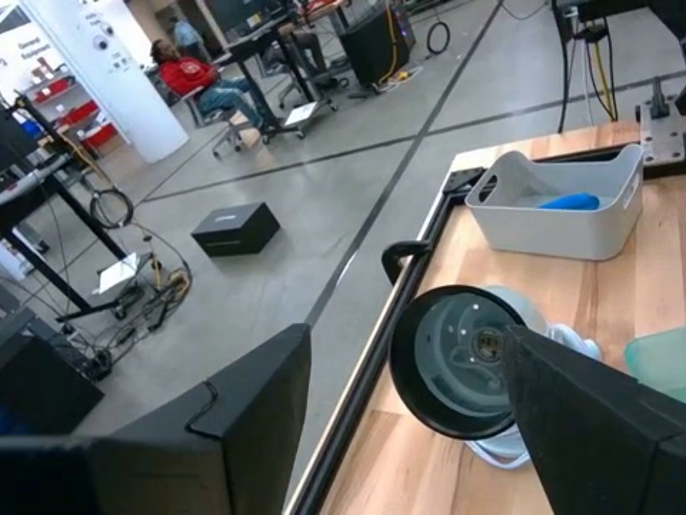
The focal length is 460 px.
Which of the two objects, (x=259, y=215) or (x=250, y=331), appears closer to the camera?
(x=250, y=331)

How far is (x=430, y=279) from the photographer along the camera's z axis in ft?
2.145

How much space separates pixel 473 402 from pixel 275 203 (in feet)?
9.944

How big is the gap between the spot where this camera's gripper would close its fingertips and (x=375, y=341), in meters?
0.493

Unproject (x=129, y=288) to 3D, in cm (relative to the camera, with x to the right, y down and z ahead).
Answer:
(-141.3, 20.5, 312.4)

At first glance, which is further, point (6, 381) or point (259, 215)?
point (259, 215)

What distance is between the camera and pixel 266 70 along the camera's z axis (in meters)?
4.991

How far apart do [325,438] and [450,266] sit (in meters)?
0.294

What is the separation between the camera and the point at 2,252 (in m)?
3.653

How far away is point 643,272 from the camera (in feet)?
1.623

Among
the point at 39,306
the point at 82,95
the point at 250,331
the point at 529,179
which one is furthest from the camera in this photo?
the point at 82,95

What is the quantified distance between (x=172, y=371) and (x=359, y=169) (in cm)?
169.6

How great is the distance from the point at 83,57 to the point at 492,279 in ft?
16.761

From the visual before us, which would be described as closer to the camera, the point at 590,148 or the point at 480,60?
the point at 590,148

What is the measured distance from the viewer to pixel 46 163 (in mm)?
2757

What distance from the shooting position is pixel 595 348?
40.6 cm

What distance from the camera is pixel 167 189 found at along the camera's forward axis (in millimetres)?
4687

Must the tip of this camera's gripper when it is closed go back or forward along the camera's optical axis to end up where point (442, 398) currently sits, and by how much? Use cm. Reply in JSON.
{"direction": "forward", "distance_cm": 26.6}

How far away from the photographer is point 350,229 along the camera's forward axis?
2.586 metres

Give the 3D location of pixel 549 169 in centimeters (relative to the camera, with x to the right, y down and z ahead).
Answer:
(29.8, -12.7, 65.3)

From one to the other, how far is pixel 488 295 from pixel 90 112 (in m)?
5.854

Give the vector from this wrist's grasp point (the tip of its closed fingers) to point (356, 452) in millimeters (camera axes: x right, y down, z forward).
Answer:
(0, 188, 381)

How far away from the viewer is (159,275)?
3103mm

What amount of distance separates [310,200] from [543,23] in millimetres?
2437

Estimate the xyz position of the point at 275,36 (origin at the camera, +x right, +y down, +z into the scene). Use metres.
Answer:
(-0.534, -1.748, 3.696)

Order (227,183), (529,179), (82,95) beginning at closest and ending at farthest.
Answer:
(529,179), (227,183), (82,95)

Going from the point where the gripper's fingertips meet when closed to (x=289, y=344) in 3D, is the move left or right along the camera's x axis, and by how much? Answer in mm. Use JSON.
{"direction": "left", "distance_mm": 26}
